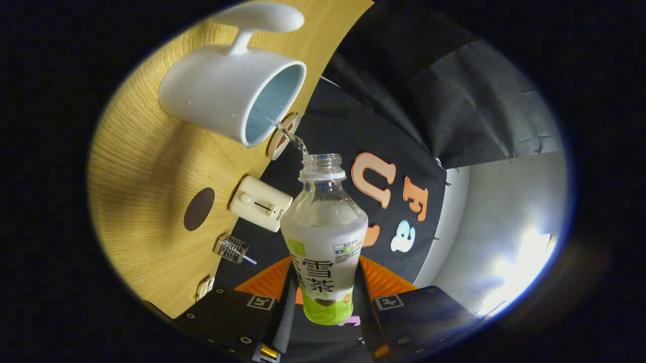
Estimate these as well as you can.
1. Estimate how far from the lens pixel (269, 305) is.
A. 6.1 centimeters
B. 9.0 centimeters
A.
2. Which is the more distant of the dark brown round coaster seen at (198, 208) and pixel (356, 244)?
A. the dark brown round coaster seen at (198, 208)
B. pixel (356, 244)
A.
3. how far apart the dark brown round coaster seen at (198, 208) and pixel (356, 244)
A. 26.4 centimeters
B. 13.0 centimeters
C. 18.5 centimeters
A.
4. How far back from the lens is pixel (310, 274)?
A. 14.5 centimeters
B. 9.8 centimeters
B.
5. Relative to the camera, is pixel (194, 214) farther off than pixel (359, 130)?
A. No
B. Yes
A.
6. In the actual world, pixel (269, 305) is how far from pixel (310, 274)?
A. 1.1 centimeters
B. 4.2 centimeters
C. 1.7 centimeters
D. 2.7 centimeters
B.
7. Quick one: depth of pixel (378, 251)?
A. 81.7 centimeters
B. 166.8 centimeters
A.
